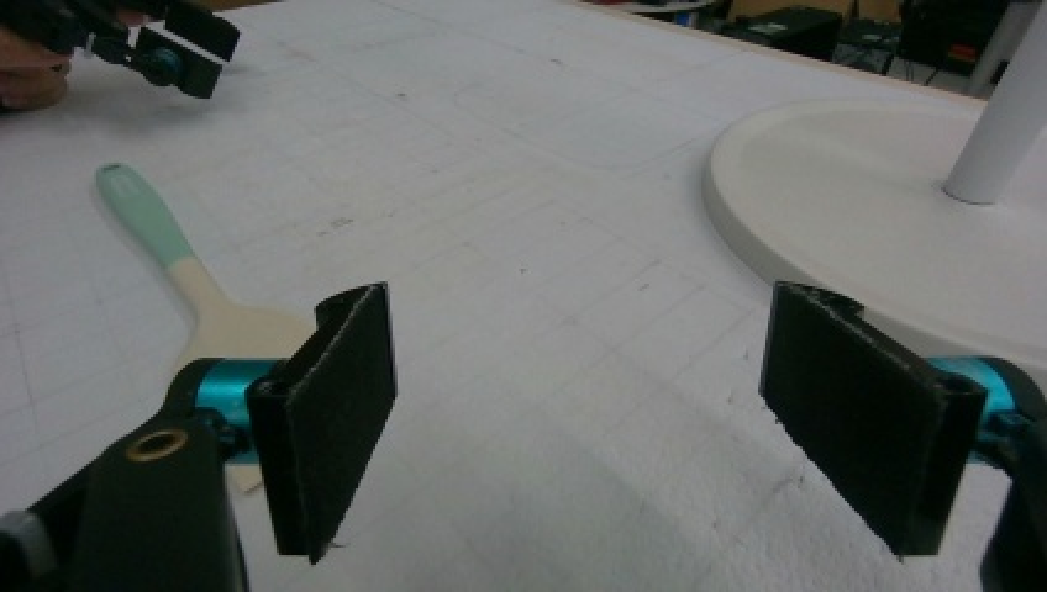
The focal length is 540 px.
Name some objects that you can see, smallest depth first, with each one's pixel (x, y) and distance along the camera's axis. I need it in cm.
green and beige spatula: [223, 326]; 17.6 cm
white round stand: [850, 201]; 21.6 cm

